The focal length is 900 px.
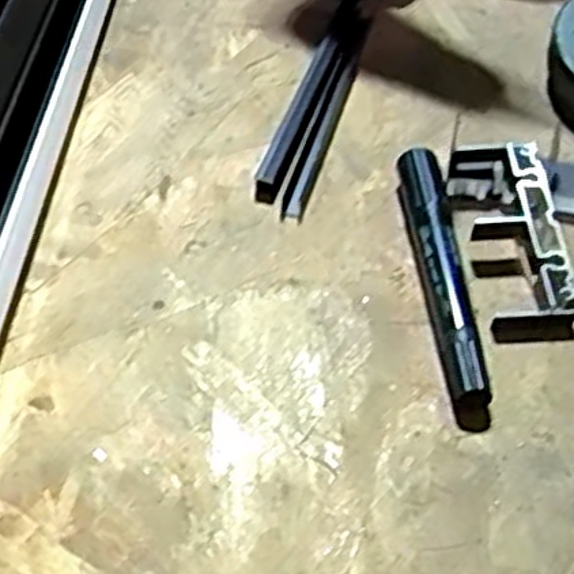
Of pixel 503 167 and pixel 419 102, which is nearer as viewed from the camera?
pixel 503 167

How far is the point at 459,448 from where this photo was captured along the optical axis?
33.9cm

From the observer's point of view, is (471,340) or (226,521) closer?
(226,521)

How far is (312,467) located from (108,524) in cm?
7.6

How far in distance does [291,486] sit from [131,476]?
0.194ft

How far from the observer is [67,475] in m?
0.329

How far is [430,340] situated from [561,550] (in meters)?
0.099

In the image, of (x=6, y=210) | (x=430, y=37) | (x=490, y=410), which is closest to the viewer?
(x=490, y=410)

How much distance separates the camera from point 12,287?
15.16 inches

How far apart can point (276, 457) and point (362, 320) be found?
0.248ft

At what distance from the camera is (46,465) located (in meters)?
0.333

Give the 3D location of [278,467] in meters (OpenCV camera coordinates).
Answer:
(-0.003, 0.067, 0.333)

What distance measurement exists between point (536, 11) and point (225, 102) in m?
0.204

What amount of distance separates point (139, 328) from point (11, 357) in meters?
0.053

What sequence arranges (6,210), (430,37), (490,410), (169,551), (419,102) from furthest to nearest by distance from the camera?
(430,37)
(419,102)
(6,210)
(490,410)
(169,551)

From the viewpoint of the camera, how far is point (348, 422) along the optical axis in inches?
13.60

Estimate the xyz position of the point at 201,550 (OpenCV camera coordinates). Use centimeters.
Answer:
(-2.9, 9.1, 31.1)

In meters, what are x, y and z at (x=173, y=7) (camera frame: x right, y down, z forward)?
(-0.072, -0.176, 0.570)

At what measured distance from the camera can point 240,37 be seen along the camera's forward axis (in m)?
0.544

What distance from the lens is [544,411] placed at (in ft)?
1.151

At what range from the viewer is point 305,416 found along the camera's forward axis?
1.138ft

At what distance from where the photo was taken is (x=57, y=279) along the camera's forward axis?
1.315ft

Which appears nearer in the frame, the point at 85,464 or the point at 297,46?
the point at 85,464
